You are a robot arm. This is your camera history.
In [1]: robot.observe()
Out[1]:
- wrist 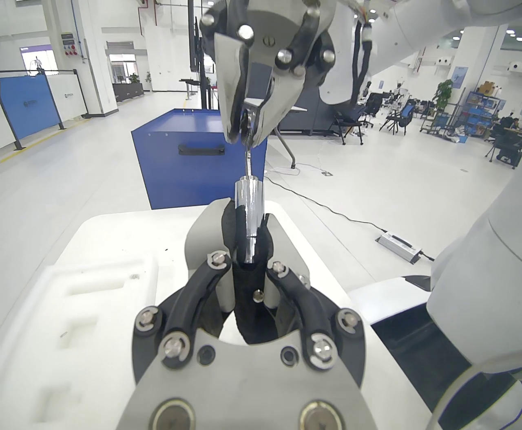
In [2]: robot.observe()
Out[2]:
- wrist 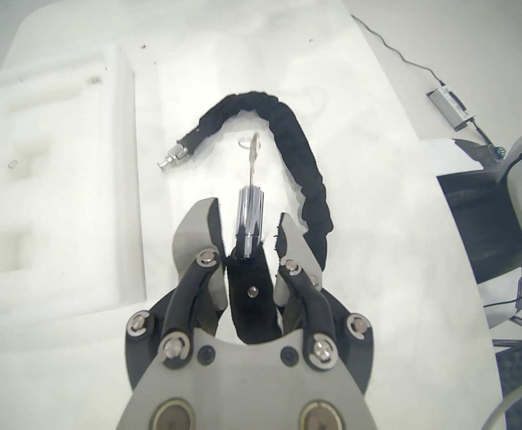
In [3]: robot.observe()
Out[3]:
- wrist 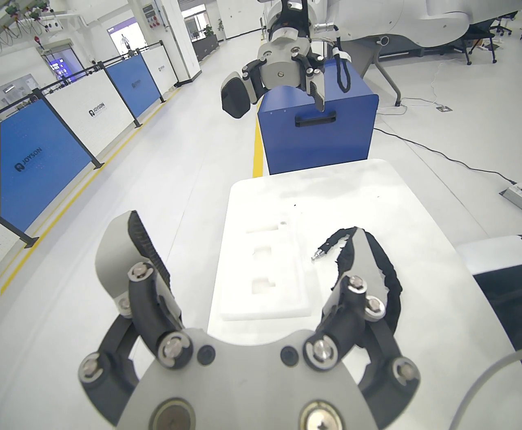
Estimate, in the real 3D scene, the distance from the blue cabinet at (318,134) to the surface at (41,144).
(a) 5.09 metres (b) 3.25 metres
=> b
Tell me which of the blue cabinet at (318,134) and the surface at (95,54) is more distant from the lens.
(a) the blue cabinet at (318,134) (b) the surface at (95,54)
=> b
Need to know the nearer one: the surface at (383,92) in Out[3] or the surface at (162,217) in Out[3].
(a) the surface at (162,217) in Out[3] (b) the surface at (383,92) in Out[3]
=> a
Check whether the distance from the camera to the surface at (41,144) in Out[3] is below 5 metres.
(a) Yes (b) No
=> a
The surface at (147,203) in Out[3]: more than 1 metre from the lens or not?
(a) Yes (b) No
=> a
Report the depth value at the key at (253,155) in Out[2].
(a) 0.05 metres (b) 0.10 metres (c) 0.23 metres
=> c
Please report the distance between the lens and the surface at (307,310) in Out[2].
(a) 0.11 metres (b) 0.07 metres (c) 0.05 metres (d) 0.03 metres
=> b
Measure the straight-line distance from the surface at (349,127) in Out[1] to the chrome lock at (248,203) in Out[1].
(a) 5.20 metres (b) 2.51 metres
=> a
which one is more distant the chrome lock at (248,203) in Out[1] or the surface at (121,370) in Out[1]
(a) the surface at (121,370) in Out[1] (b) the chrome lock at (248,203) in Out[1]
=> a
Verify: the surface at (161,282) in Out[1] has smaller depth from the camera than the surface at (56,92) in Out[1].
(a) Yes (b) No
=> a
